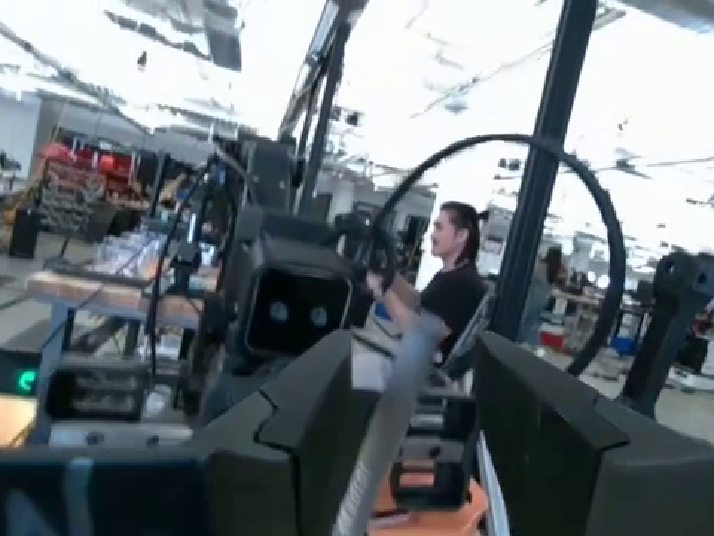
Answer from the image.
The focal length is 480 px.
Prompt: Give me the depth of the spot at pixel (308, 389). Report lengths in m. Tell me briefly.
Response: Around 0.08 m.

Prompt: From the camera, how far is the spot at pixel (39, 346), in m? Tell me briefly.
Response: Roughly 1.82 m.

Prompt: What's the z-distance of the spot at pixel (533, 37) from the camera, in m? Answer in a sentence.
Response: I'd estimate 3.60 m.

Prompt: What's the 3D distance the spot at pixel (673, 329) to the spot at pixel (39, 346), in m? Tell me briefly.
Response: Estimated: 2.00 m.

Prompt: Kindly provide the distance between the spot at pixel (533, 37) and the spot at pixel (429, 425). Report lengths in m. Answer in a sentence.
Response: I get 4.07 m.

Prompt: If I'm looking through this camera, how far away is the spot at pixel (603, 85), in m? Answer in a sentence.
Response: I'd estimate 3.85 m.

